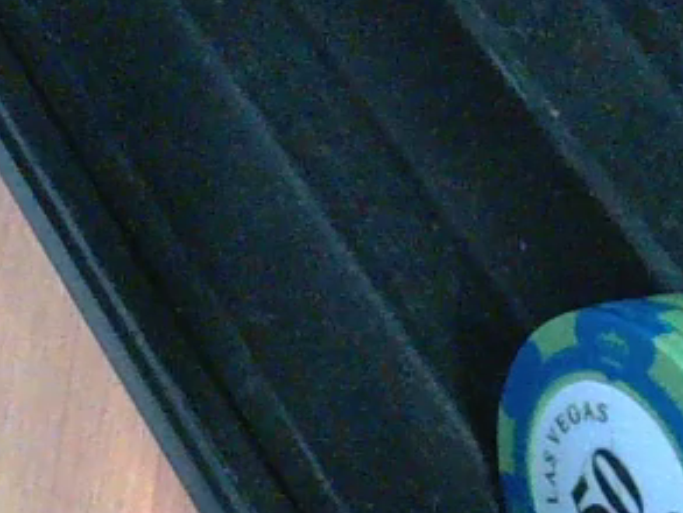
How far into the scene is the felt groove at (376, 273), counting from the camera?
4.6 in
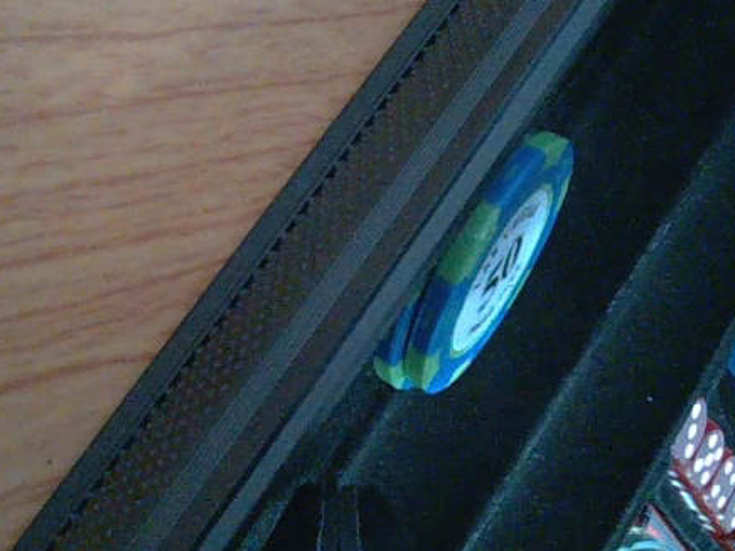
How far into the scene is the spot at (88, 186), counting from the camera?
3.1 in
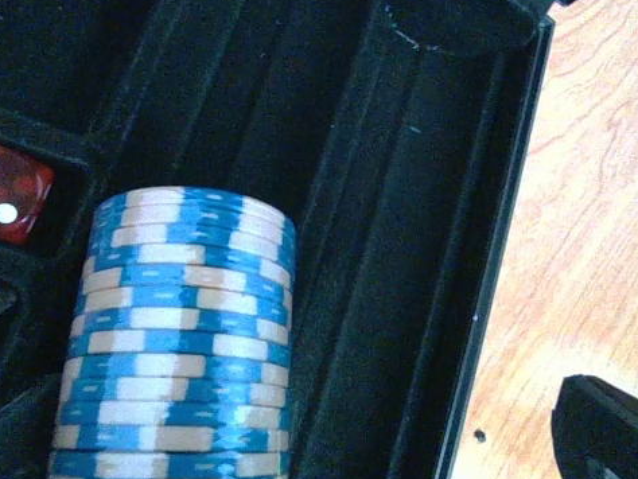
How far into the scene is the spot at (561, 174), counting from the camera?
8.0 in
